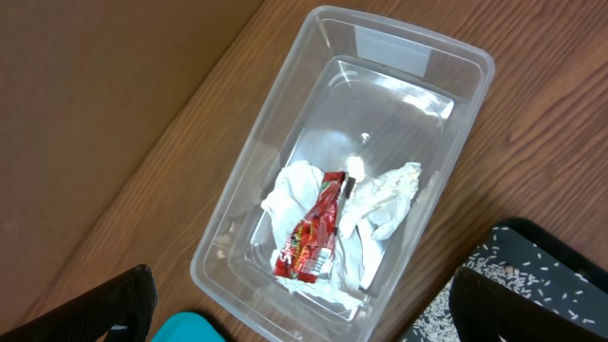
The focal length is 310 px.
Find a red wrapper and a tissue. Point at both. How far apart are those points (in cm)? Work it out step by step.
Red wrapper: at (313, 233), depth ≈ 34.5 cm
Tissue: at (385, 194), depth ≈ 34.4 cm
Gap in the image plane ≈ 9.1 cm
Depth gap = 34.5 − 34.4 = 0.1 cm
Straight-line distance = √(gap in the image plane² + depth gap²) = √(9.1² + 0.1²) = 9.1 cm
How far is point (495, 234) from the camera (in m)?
0.332
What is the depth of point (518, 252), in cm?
32.4
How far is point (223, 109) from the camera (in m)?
0.456
